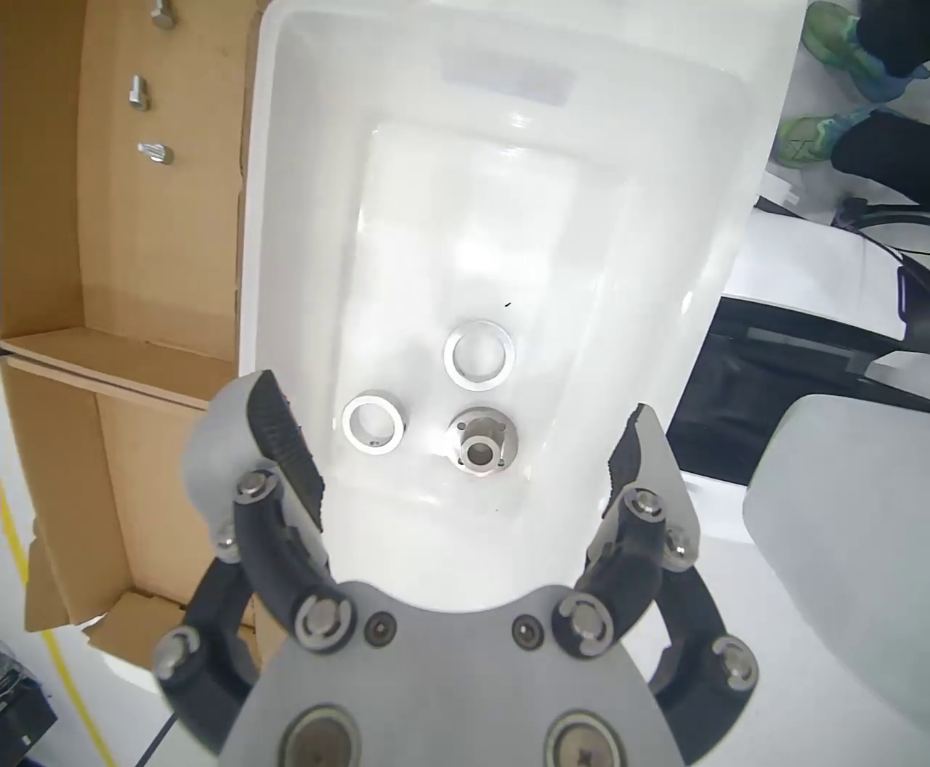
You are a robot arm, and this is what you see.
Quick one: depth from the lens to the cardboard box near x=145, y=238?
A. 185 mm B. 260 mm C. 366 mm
B
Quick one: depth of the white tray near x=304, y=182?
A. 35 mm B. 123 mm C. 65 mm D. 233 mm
D
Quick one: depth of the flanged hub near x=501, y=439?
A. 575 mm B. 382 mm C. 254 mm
C
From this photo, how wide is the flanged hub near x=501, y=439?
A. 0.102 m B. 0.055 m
B
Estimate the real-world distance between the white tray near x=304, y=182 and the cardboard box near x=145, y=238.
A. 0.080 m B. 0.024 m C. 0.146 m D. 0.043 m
C
